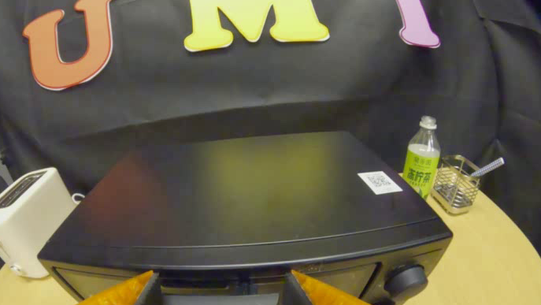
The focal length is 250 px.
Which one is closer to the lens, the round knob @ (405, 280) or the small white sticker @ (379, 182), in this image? the round knob
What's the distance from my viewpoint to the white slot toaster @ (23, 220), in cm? about 23.7 cm
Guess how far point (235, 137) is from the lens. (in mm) about 619 mm
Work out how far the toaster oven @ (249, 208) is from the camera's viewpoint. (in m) about 0.179 m
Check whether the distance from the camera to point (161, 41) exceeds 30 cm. yes
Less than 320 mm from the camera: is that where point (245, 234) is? yes
